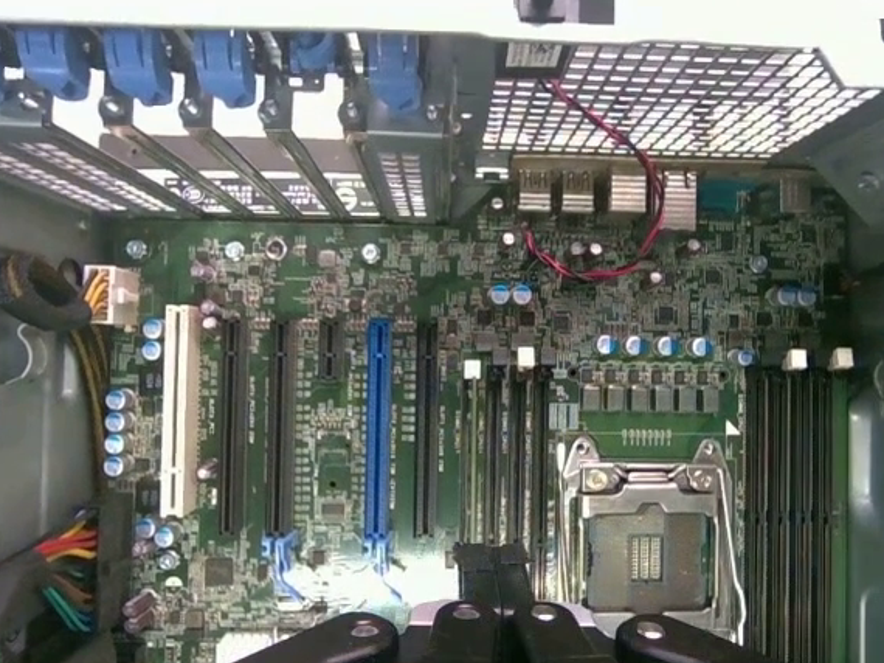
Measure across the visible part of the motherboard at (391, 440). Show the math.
Actual size ≈ 27.7 cm
Edges: (117, 460), (749, 415)
Apparent size = √((749 − 117)² + (460 − 415)²) = 634 px
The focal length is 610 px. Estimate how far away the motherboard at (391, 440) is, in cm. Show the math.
Depth = focal length × actual size ÷ apparent size = 610 × 27.7 ÷ 634 = 26.7 cm
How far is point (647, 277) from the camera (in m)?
0.26
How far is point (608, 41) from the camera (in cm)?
12.1
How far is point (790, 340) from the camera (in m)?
0.28
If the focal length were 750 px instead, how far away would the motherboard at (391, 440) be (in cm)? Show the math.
Depth = focal length × actual size ÷ apparent size = 750 × 27.7 ÷ 634 = 32.8 cm
